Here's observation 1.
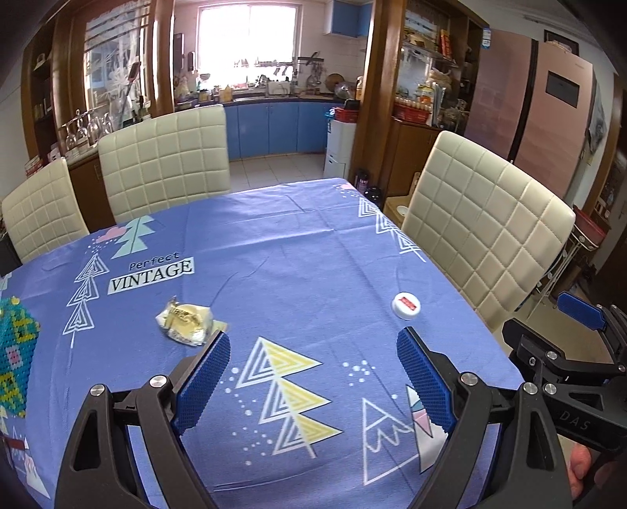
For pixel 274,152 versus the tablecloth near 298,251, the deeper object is pixel 274,152.
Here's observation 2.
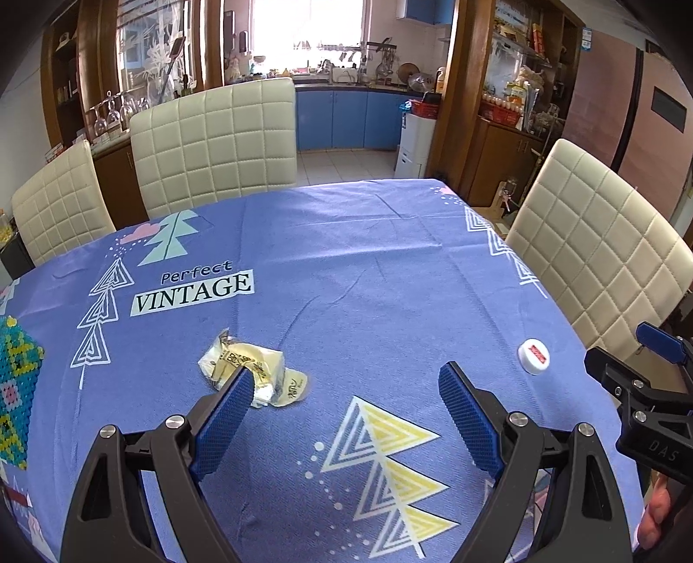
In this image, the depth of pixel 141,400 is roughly 18.5 centimeters.
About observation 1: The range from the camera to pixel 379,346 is 27.5 centimeters.
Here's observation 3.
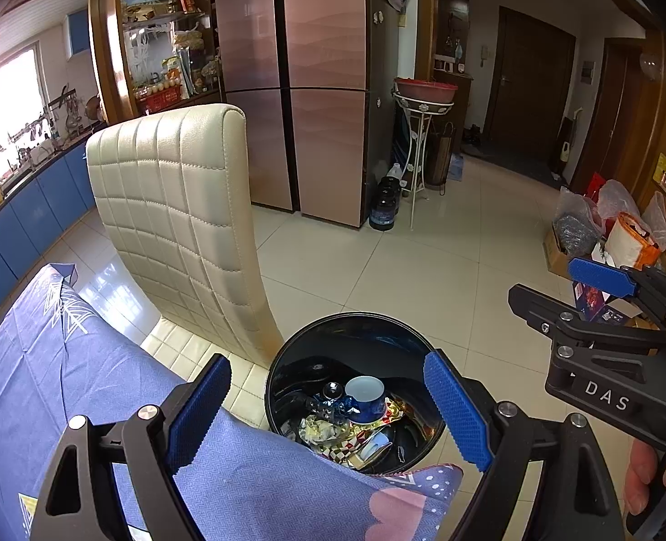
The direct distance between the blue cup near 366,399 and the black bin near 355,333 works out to 13.0 centimeters.
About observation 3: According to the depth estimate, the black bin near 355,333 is 39.9 centimeters from the camera.
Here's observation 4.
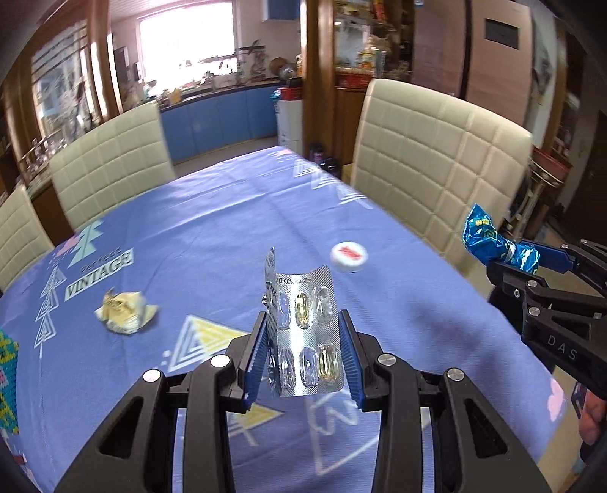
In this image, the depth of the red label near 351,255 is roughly 26.9 centimeters.
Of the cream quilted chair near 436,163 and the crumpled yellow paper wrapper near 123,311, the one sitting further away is the cream quilted chair.
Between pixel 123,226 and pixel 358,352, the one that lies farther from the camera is pixel 123,226.
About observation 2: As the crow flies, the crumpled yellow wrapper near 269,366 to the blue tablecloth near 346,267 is 15.3 centimeters.
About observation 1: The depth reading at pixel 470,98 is 146.1 centimeters.
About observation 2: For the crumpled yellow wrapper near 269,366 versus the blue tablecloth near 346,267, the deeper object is the blue tablecloth.
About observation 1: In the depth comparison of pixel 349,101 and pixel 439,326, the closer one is pixel 439,326.
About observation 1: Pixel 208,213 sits 45.7 centimeters from the camera.
